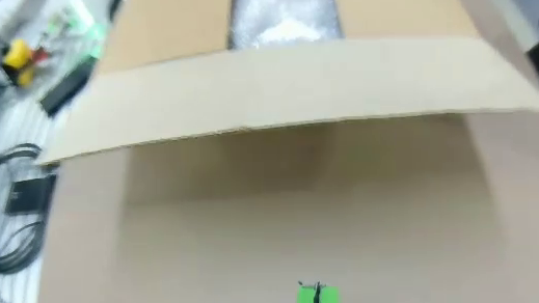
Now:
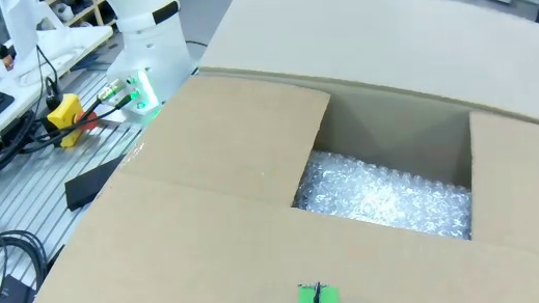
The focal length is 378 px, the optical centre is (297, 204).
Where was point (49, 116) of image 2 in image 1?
[6, 61]
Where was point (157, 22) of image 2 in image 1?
out of view
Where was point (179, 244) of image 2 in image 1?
[180, 8]
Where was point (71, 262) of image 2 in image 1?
[118, 38]
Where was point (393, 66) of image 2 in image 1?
out of view
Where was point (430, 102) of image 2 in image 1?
out of view
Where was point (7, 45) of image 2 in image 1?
out of view
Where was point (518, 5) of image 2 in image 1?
out of view
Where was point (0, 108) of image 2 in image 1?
out of view
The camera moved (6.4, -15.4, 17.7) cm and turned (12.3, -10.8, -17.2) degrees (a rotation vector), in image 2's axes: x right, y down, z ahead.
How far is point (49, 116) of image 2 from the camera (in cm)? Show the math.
Same point in image 1: (6, 61)
Lens distortion: too large to triangulate
Estimated depth ≈ 58.1 cm
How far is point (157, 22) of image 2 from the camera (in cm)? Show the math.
Same point in image 1: out of view, so can't triangulate
Estimated depth ≈ 55.2 cm
